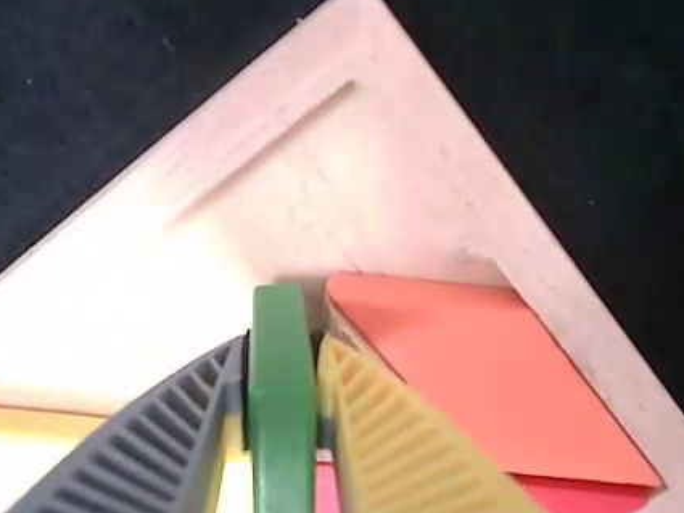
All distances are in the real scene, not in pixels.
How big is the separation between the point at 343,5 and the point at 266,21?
1.6 cm

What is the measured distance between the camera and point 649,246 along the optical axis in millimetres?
141

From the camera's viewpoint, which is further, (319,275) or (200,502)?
(319,275)

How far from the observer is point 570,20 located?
124 mm

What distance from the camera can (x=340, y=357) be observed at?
0.12 m

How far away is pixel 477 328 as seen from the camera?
0.13m

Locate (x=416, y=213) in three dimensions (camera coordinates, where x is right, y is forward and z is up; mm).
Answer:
(14, 134, 8)

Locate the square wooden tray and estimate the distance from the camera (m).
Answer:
(446, 153), 0.127 m

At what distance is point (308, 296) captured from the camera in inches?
5.55

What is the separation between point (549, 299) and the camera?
0.14m

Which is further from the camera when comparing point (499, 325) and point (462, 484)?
point (499, 325)

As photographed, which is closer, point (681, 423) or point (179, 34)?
point (179, 34)

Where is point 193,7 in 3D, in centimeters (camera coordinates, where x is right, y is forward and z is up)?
(-2.5, 12.1, 4.2)

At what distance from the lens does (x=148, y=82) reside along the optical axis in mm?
126

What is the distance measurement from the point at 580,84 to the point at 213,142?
6.4 cm

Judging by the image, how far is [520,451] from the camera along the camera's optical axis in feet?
0.47

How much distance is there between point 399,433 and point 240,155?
0.05 meters
